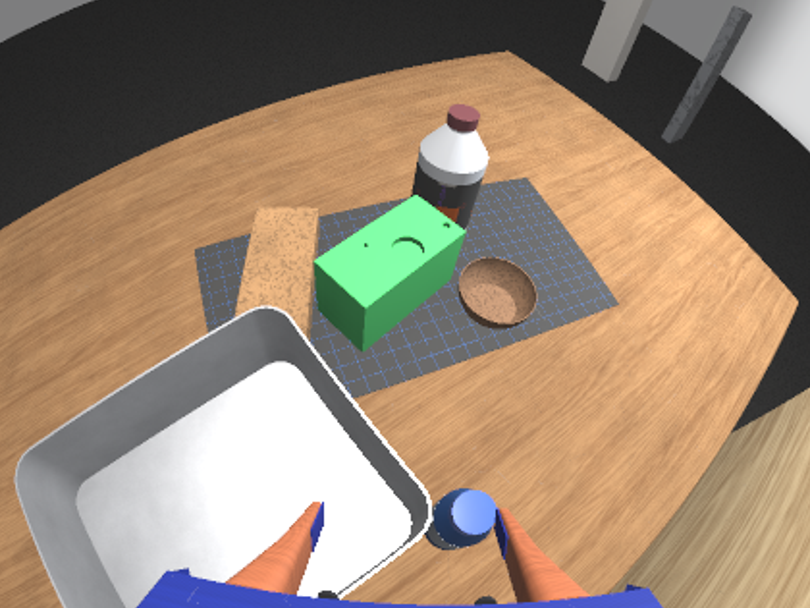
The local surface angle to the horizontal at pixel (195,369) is 90 degrees.
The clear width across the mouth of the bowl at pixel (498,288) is 7.8 cm.
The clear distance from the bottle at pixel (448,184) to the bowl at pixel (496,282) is 4.8 cm.
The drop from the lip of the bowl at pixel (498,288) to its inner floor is 2.9 cm.
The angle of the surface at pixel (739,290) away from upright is 90 degrees.
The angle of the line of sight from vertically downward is 34 degrees.
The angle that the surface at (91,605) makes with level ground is 90 degrees.
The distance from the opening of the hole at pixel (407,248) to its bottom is 0.7 cm.
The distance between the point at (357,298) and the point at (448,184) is 15.2 cm.
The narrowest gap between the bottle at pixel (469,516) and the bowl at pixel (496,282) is 16.5 cm.
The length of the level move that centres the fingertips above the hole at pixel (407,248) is 24.2 cm.
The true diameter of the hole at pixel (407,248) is 2.9 cm.
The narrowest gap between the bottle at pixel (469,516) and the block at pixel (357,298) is 15.4 cm.
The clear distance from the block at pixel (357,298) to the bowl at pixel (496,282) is 1.1 cm.
